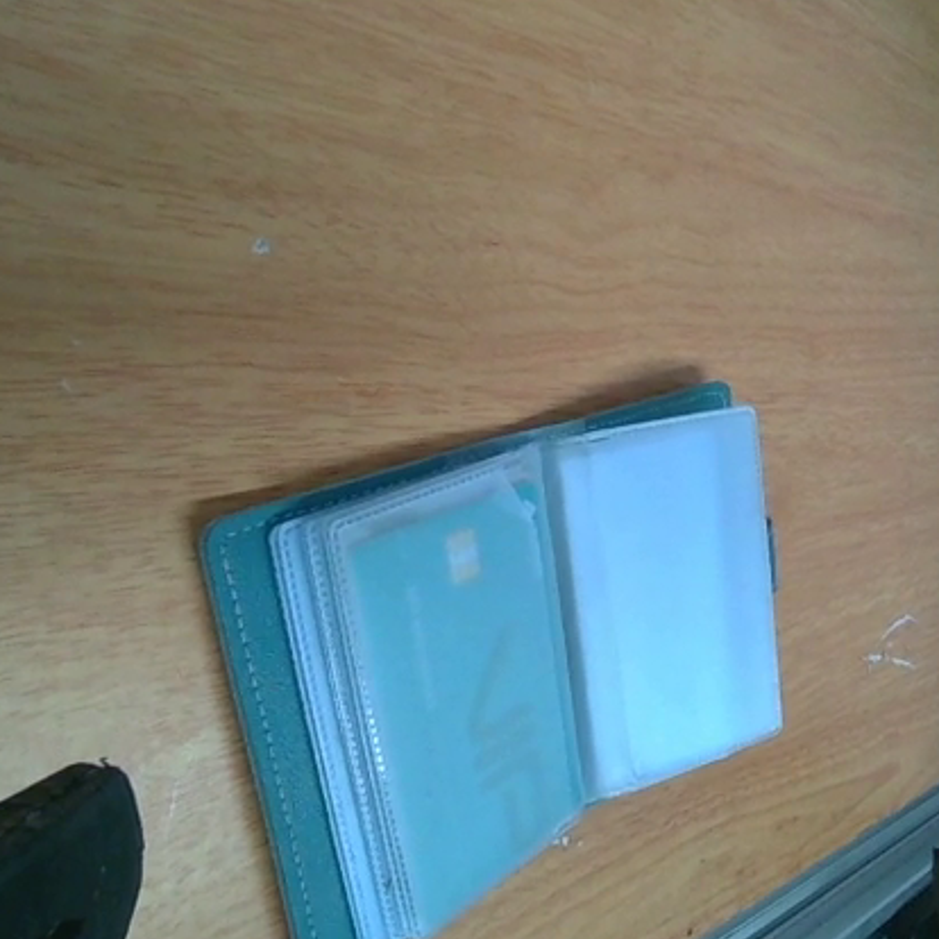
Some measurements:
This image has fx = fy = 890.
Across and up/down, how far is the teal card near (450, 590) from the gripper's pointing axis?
The sideways and vertical offset from the gripper's axis to the teal card near (450, 590) is 1.9 cm to the left and 2.6 cm down.
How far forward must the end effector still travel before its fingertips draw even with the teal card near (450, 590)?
Roughly 8.9 cm.
